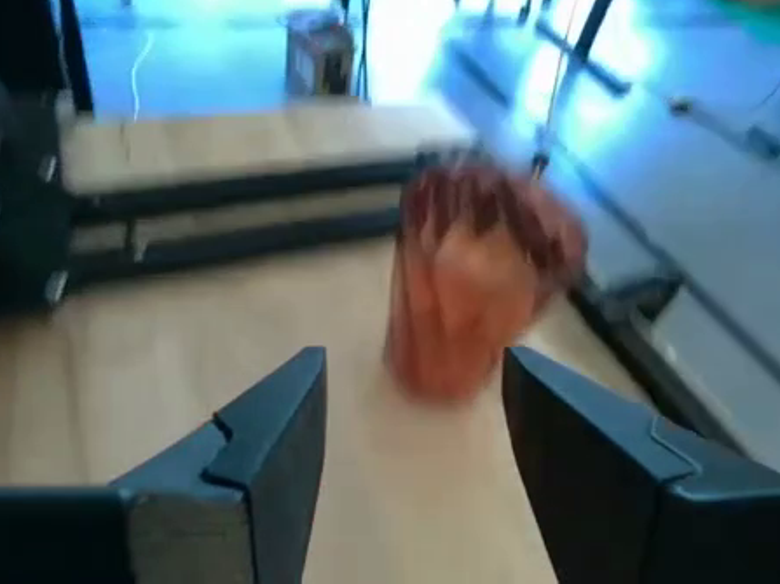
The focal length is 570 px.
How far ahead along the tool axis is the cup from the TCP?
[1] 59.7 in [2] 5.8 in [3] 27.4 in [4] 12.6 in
[2]
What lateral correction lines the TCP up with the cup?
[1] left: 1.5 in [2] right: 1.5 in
[2]
